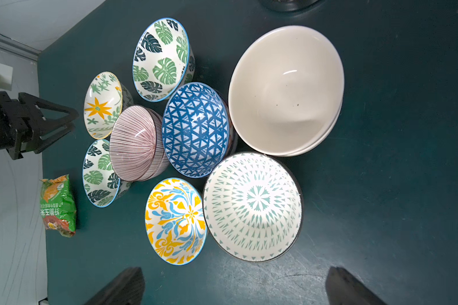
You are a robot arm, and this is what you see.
Side to side, the width of the top cream bowl located at (287, 82) is about 11.5cm.
The direct distance between the blue bowl located at (196, 125) and the top cream bowl located at (287, 82) works out to 14.7cm.
